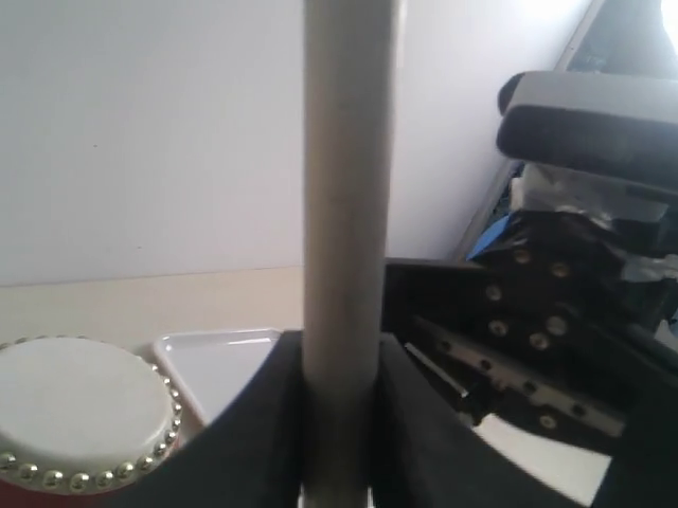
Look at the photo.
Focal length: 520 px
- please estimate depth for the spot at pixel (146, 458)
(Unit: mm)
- 286 millimetres.
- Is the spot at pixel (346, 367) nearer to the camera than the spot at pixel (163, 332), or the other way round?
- The spot at pixel (346, 367).
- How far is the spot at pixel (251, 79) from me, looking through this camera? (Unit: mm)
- 646 millimetres.
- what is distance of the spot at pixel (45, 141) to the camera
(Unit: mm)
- 502 millimetres.
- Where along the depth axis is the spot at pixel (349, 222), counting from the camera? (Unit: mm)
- 76 millimetres.
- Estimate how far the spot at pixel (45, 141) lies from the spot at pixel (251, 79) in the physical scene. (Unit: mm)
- 247 millimetres.
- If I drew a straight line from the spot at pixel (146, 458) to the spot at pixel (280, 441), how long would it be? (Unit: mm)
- 253 millimetres.
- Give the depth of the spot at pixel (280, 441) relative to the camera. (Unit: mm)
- 73 millimetres.
